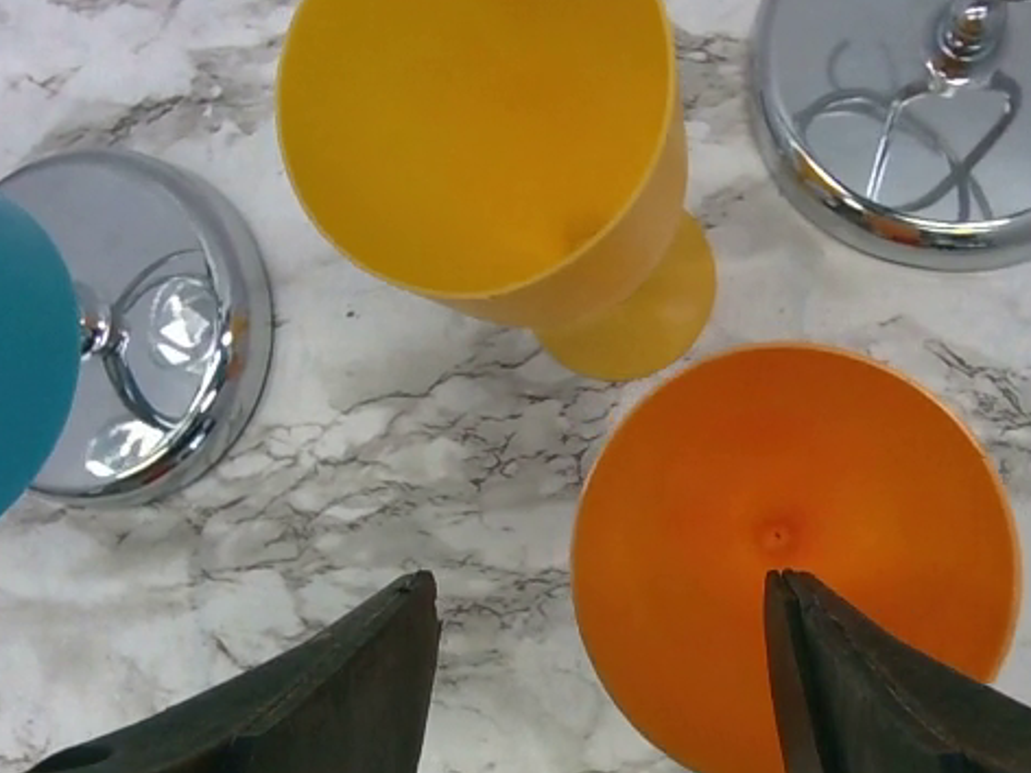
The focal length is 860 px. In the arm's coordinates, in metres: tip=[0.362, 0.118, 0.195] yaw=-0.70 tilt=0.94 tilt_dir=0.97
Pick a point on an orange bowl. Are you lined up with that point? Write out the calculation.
Orange bowl: at (802, 457)
Spot straight below the gripper: (626, 584)
Error right in the picture ≈ 0.037 m
Error up in the picture ≈ 0.026 m
Picture right, in the arm's axes = (cos(yaw), sin(yaw)) = (cos(-0.70), sin(-0.70)) = (0.765, -0.644)
Picture up, in the arm's axes = (-sin(yaw), cos(yaw)) = (0.644, 0.765)
Move = error right × picture right + error up × picture up = 0.037 × (0.765, -0.644) + 0.026 × (0.644, 0.765) = (0.045, -0.004) m
Goal = tip + move = (0.362, 0.118) + (0.045, -0.004) = (0.407, 0.114) m
Distance to move = √(0.045² + (-0.004)²) = 0.045 m
Lined up (within 0.02 m)? 0.045 ≥ 0.02, so no
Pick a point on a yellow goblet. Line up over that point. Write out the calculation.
Yellow goblet: at (483, 123)
Spot straight below the gripper: (626, 584)
Error right in the picture ≈ -0.038 m
Error up in the picture ≈ 0.112 m
Picture right, in the arm's axes = (cos(yaw), sin(yaw)) = (cos(-0.70), sin(-0.70)) = (0.765, -0.644)
Picture up, in the arm's axes = (-sin(yaw), cos(yaw)) = (0.644, 0.765)
Move = error right × picture right + error up × picture up = -0.038 × (0.765, -0.644) + 0.112 × (0.644, 0.765) = (0.043, 0.110) m
Goal = tip + move = (0.362, 0.118) + (0.043, 0.110) = (0.405, 0.228) m
Distance to move = √(0.043² + 0.110²) = 0.118 m
Lined up before moving (within 0.02 m)? 0.118 ≥ 0.02, so no
